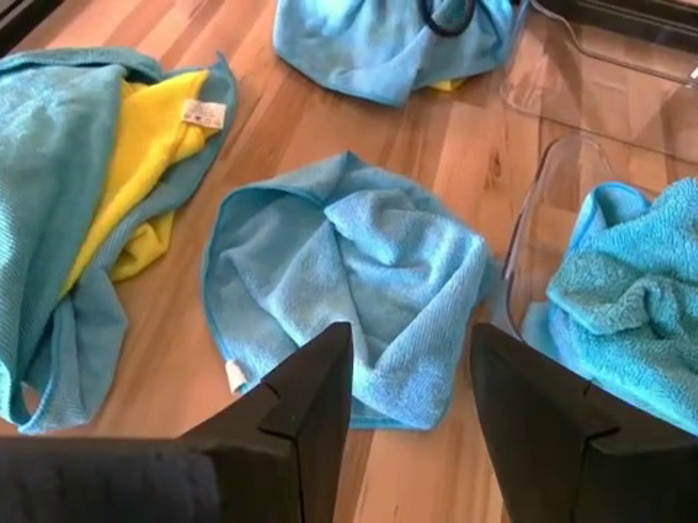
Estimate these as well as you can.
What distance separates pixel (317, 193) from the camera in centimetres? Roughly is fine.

36

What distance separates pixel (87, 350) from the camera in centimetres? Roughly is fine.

30

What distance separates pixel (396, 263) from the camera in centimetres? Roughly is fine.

34

